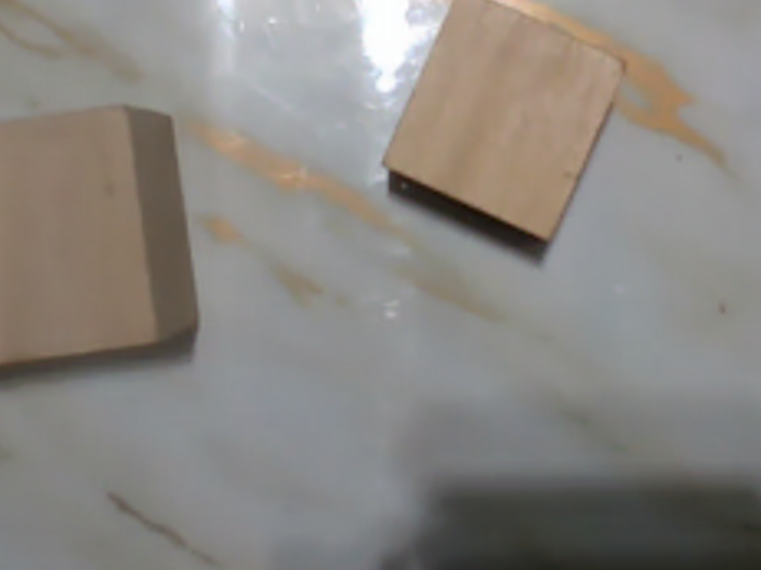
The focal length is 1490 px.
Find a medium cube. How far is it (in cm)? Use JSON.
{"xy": [505, 110], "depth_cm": 37.8}
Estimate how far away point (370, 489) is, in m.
0.430
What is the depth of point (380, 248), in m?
0.428
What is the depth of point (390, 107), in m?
0.427
